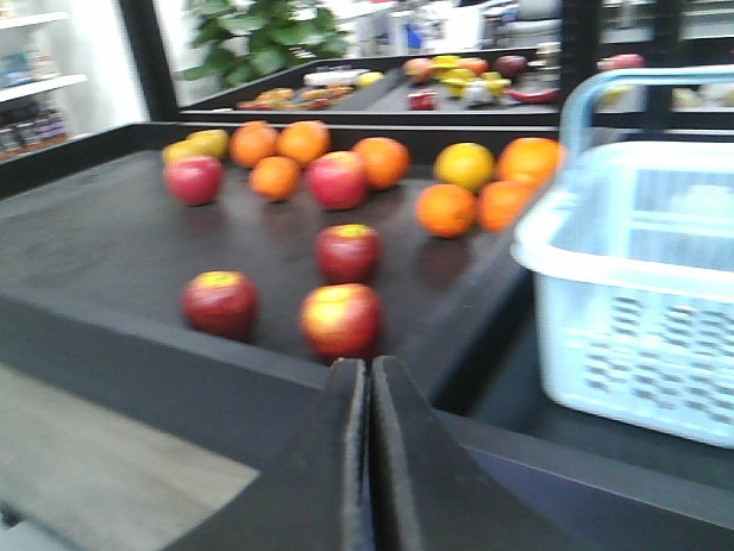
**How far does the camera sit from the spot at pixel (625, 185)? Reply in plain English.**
The estimated depth of the spot at pixel (625, 185) from the camera is 60.4 centimeters.

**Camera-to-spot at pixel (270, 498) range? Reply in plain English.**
The spot at pixel (270, 498) has a depth from the camera of 7.1 centimeters.

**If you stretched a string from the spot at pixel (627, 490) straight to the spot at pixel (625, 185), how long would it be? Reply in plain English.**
Between the spot at pixel (627, 490) and the spot at pixel (625, 185), the distance is 36.7 centimeters.

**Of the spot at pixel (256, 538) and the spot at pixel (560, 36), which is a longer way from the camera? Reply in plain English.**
Comparing the spot at pixel (560, 36) and the spot at pixel (256, 538), the more distant object is the spot at pixel (560, 36).

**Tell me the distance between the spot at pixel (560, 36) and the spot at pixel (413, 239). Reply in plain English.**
The actual distance between the spot at pixel (560, 36) and the spot at pixel (413, 239) is close to 42.2 centimeters.

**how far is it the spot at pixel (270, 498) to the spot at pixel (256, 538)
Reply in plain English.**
The spot at pixel (270, 498) and the spot at pixel (256, 538) sit about 1.0 centimeters from each other.

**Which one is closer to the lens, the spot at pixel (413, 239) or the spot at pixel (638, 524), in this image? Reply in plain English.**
Comparing how far the spot at pixel (413, 239) and the spot at pixel (638, 524) are from the camera, the nearer is the spot at pixel (638, 524).

